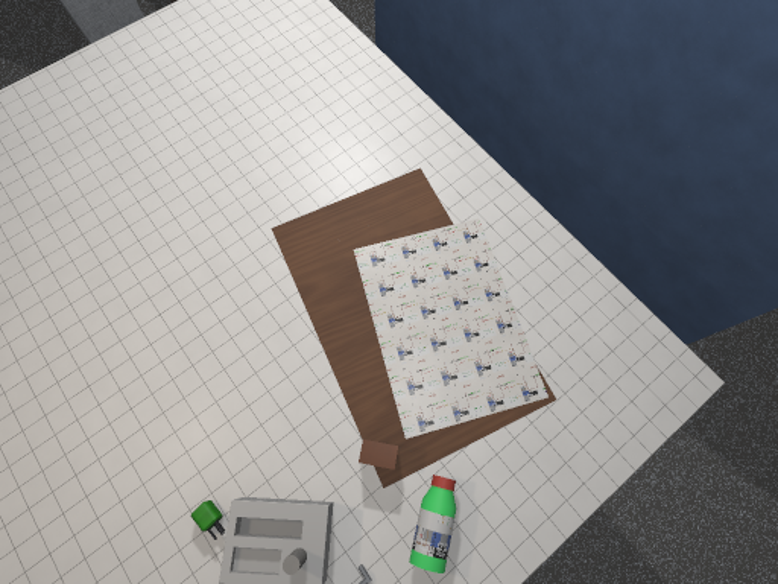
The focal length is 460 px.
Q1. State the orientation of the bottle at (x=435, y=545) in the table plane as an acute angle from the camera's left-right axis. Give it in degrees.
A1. 76°

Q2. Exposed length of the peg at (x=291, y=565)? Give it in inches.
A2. 1.9 inches

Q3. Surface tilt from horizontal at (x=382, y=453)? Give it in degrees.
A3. 0°

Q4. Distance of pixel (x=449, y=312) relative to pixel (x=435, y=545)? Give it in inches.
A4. 12.2 inches

